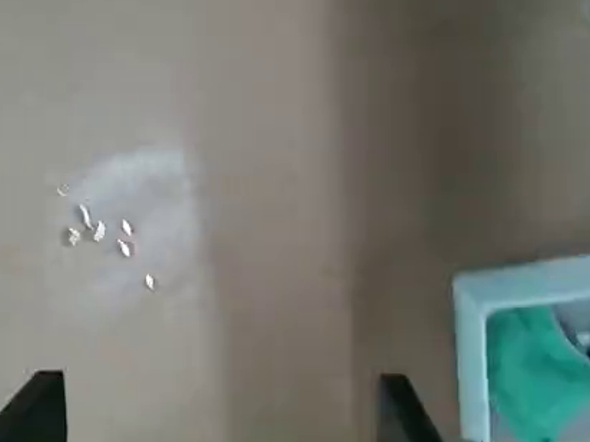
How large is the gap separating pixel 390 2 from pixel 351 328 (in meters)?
0.335

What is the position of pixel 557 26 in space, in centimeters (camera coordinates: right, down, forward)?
(24.3, -18.1, 52.5)

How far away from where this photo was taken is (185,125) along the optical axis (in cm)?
53.1

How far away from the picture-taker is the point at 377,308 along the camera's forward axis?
0.608 m

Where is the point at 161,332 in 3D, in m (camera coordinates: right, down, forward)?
(-0.147, 0.122, 0.601)

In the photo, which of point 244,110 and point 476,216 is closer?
point 244,110

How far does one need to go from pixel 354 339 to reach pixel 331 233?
127 millimetres

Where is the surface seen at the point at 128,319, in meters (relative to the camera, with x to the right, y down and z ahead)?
(-0.181, 0.107, 0.594)

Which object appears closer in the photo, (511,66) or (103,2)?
(103,2)

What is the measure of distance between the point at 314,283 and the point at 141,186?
20.6 centimetres

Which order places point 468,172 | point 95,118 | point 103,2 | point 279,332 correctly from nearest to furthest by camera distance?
1. point 103,2
2. point 95,118
3. point 468,172
4. point 279,332

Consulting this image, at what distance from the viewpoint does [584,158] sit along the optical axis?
0.568 meters

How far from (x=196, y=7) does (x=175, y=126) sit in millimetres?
112

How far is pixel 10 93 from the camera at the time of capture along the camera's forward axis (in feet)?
1.669

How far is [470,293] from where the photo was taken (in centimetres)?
54.7

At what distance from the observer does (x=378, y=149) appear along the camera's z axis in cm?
55.2

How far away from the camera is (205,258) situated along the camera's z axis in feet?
1.891

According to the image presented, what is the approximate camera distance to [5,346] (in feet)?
1.952

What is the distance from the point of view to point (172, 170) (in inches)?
21.43

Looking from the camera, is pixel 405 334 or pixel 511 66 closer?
pixel 511 66

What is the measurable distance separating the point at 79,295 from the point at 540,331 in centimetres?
48.4

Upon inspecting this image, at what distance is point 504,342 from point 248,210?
296 mm

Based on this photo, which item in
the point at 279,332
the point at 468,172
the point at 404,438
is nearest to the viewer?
the point at 404,438
